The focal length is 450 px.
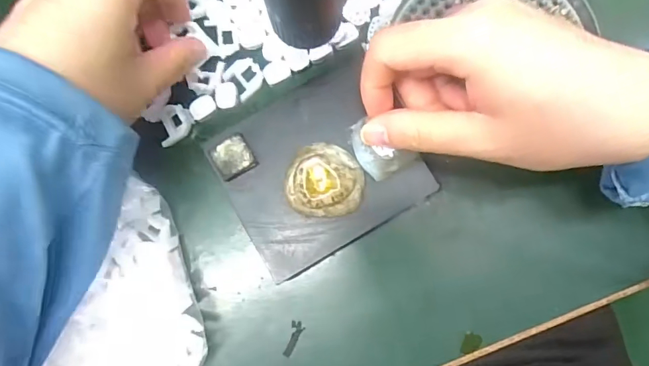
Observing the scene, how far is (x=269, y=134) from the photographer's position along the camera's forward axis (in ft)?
0.834

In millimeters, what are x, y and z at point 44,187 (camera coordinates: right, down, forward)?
(-111, 2, 180)

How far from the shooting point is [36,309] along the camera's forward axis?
201 mm

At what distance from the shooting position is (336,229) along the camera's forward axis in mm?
245

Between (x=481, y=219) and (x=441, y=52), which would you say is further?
(x=481, y=219)

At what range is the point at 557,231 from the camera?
258 mm

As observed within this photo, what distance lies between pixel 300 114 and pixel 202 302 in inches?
5.14

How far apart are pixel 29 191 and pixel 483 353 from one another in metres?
0.239

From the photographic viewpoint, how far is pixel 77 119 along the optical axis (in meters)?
0.183

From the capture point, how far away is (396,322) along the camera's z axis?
26.3cm

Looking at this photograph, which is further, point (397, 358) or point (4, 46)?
point (397, 358)

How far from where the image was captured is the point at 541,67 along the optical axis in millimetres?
179

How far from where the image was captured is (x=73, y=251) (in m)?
0.204

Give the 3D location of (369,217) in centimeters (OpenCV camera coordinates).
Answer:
(2.5, 1.9, 24.6)

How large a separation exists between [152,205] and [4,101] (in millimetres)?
109

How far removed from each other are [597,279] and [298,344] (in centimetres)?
17.4

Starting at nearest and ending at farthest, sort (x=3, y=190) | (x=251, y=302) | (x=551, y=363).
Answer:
(x=3, y=190)
(x=251, y=302)
(x=551, y=363)

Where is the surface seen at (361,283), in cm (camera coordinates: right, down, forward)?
(2.2, 5.9, 26.7)

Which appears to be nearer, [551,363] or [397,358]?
[397,358]

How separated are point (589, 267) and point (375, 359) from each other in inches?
5.21

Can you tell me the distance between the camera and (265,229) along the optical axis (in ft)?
0.821

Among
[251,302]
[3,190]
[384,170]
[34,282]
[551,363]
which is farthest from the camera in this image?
[551,363]

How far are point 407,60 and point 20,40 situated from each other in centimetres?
16.0
